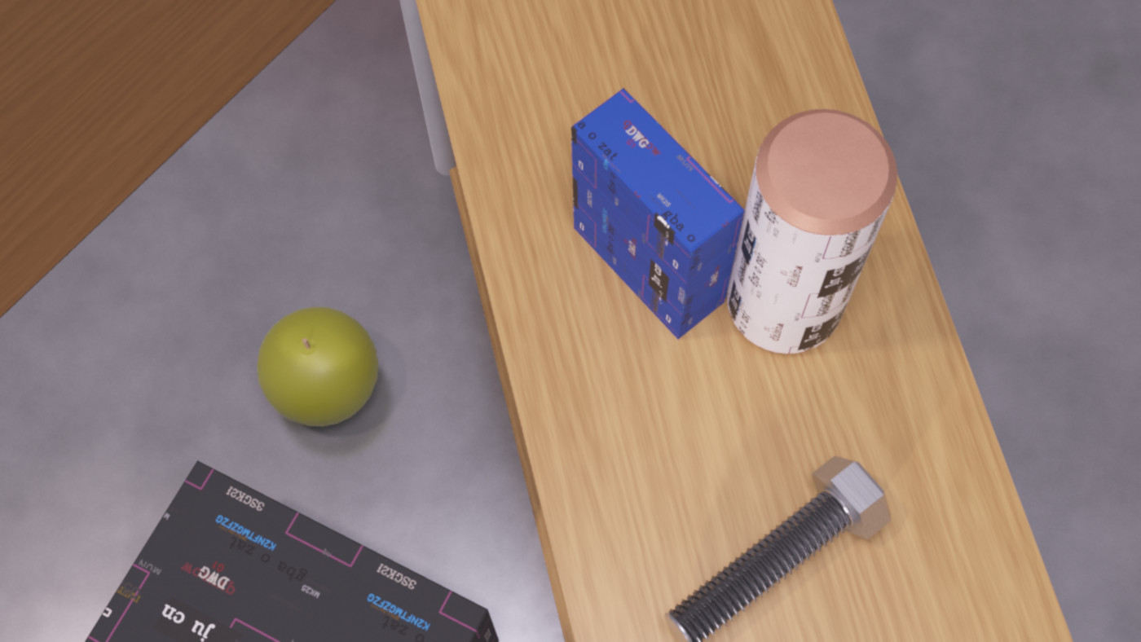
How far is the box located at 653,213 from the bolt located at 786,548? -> 15.0 cm.
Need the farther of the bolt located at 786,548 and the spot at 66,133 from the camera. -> The spot at 66,133.
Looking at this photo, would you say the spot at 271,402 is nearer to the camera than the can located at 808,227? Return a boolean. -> False
